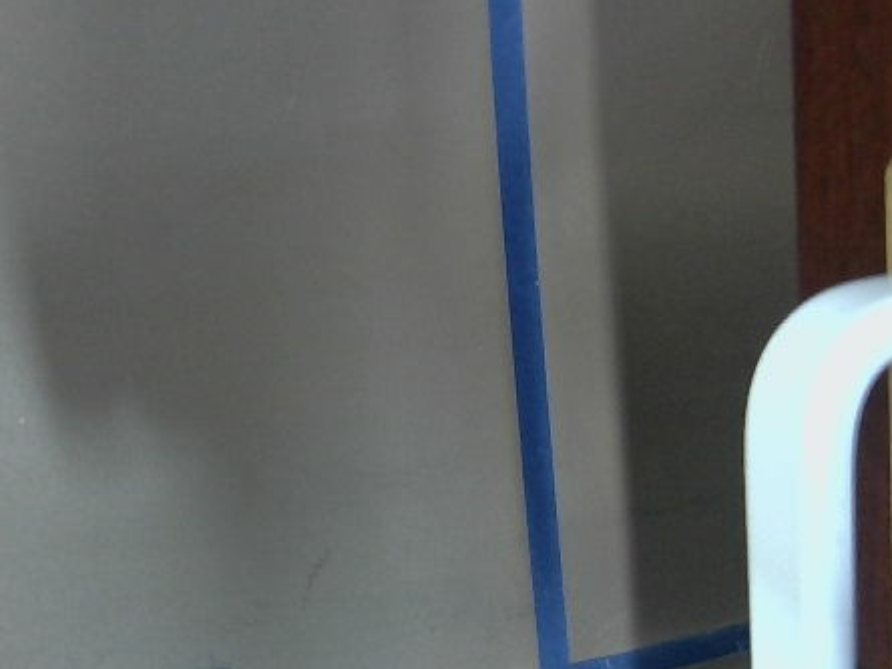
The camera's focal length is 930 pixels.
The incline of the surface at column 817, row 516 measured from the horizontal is 13°.
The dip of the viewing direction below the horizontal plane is 72°.
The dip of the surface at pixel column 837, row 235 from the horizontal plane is 89°.
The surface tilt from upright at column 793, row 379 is 6°.
